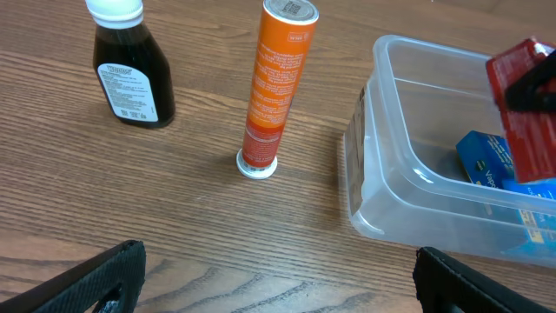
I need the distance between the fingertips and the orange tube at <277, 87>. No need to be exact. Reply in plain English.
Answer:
Close to 4 inches.
